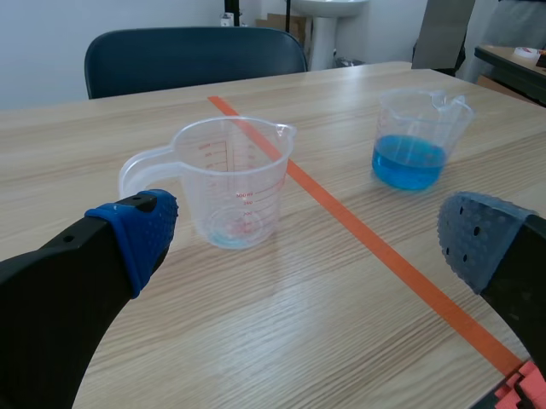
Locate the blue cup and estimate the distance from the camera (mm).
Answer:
(414, 141), 329 mm

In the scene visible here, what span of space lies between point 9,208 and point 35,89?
1808 millimetres

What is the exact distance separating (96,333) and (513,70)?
42.96 inches

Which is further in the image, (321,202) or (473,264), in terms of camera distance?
(321,202)

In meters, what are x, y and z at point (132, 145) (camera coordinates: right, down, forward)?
(-0.182, -0.083, 0.423)

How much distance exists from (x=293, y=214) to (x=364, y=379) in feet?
0.541

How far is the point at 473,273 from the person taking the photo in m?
0.094

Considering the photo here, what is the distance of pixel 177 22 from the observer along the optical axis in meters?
1.927

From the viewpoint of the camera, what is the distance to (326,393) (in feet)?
0.645

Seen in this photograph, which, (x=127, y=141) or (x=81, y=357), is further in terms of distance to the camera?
(x=127, y=141)

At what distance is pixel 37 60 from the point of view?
1644 millimetres

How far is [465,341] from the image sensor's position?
0.228m

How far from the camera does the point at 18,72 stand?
162.7cm

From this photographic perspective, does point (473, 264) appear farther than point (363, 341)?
No

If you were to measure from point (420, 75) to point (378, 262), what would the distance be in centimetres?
62.7

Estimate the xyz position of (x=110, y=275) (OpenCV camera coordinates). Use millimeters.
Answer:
(-42, 16, 84)

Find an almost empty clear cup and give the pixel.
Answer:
[232, 180]

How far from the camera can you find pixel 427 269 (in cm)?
28.0

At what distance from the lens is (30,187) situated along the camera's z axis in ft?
1.120
